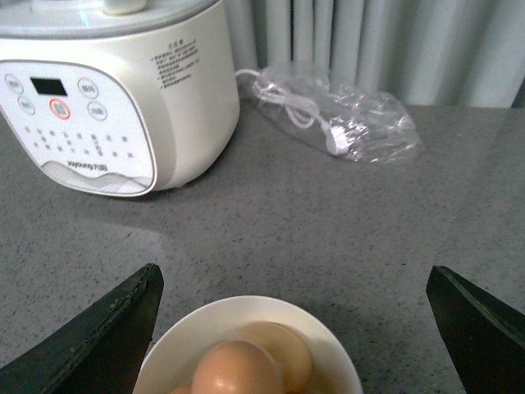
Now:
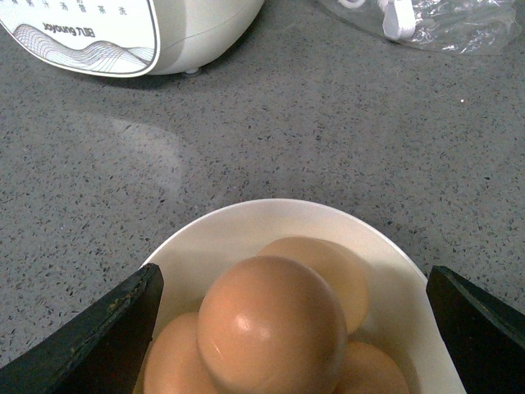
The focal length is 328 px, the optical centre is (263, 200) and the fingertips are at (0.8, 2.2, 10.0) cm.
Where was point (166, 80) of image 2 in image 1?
[159, 193]
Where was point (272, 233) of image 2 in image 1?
[244, 320]
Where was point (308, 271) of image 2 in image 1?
[261, 351]
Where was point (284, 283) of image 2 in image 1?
[244, 359]
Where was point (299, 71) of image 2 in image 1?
[264, 183]
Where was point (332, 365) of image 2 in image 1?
out of view
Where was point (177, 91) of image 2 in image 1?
[168, 203]
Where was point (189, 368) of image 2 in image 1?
out of view
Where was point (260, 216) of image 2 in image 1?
[234, 309]
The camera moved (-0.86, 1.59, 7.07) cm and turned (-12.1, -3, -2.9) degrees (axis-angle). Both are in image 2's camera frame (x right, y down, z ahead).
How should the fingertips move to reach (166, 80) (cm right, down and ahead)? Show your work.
In image 1: (159, 193)
Lens distortion: small
Without the rotation = (159, 193) rotated by (12.1, 3, 2.9) degrees = (177, 118)
Disparity in y = 118 - 80 = 38 px
Pixels from centre = 118 - 200 = -82 px
Depth = (focal length × move down - pixels from centre × move ahead) / disparity = (328 × 1.59 - (-82) × 7.07) / 38 = (521.52 - (-579.74)) / 38 = 1101.26 / 38 = 29.0 cm
Right of the camera = (x - centre x) × depth / focal length = (166 - 263) × 29.0 / 328 = -8.6 cm
Down from the camera = (y - centre y) × depth / focal length = (80 - 200) × 29.0 / 328 = -10.6 cm
Offset = (right, down, depth) - fingertips = (-8.6, -10.6, 29.0) - (0.8, 2.2, 10.0) = (-9.4, -12.8, 19.0) cm
Between the fingers? no
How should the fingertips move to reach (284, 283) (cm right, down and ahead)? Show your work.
In image 1: (244, 359)
Lens distortion: small
Without the rotation = (244, 359) rotated by (12.1, 3, 2.9) degrees = (256, 279)
Disparity in x = 256 - 284 = -28 px
Pixels from centre = 256 - 263 = -7 px
Depth = (focal length × move right - pixels from centre × move ahead) / disparity = (328 × (-0.86) - (-7) × 7.07) / (-28) = (-282.08 - (-49.49)) / (-28) = -232.59 / (-28) = 8.3 cm
Right of the camera = (x - centre x) × depth / focal length = (284 - 263) × 8.3 / 328 = 0.5 cm
Down from the camera = (y - centre y) × depth / focal length = (283 - 200) × 8.3 / 328 = 2.1 cm
Offset = (right, down, depth) - fingertips = (0.5, 2.1, 8.3) - (0.8, 2.2, 10.0) = (-0.3, -0.1, -1.7) cm
Between the fingers? yes
